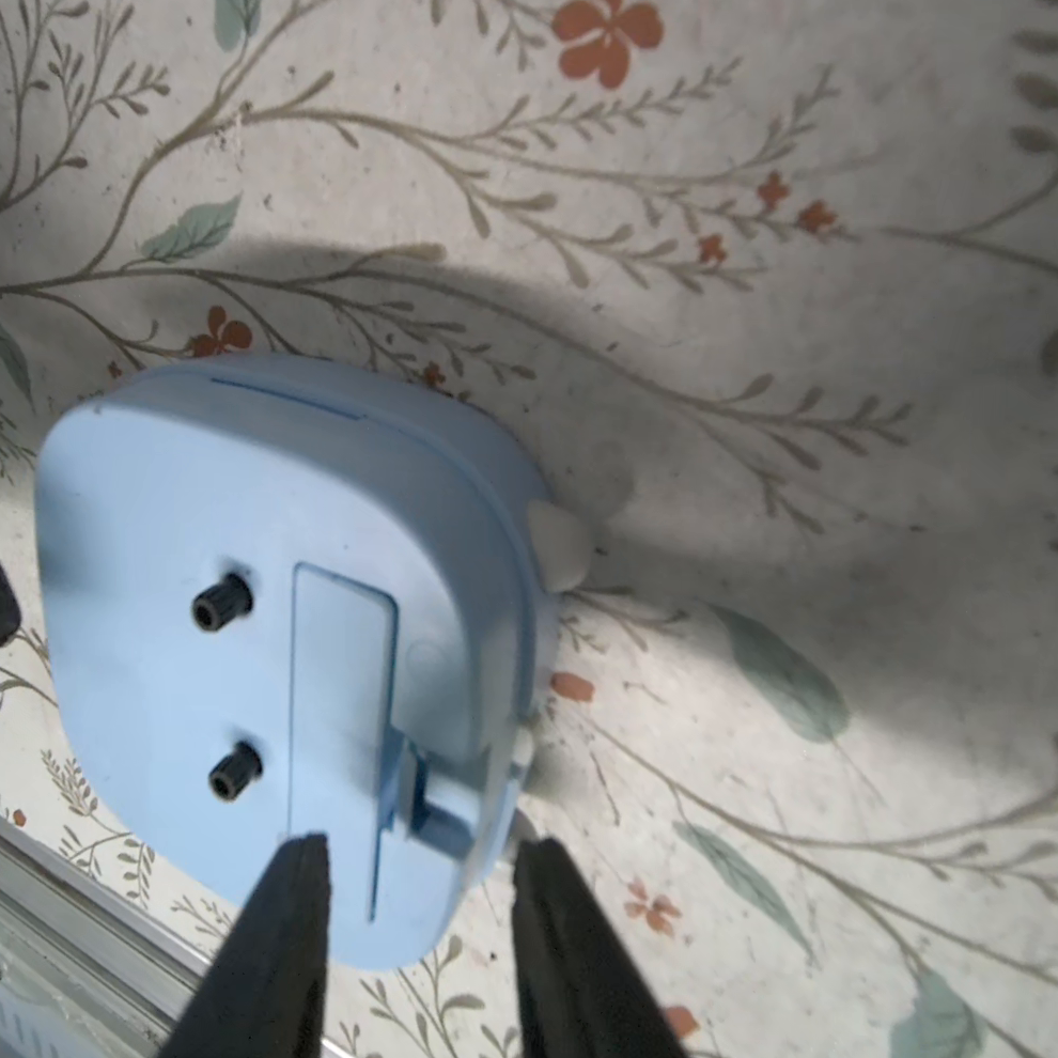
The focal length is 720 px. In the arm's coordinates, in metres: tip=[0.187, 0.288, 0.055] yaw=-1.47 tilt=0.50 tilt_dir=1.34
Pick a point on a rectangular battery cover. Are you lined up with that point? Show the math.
Rectangular battery cover: pixel (337, 659)
Where the gripper would land: (470, 811)
Offset right in the picture ≈ -0.020 m
Offset up in the picture ≈ 0.020 m
Picture right, in the arm's axes = (cos(yaw), sin(yaw)) = (cos(-1.47), sin(-1.47)) = (0.101, -0.995)
Picture up, in the arm's axes = (-sin(yaw), cos(yaw)) = (0.995, 0.101)
Move = offset right × picture right + offset up × picture up = -0.020 × (0.101, -0.995) + 0.020 × (0.995, 0.101) = (0.018, 0.022) m
Target = tip + move = (0.187, 0.288) + (0.018, 0.022) = (0.205, 0.310) m
Distance to move = √(0.018² + 0.022²) = 0.028 m
Lined up (within 0.02 m)? 0.028 ≥ 0.02, so no
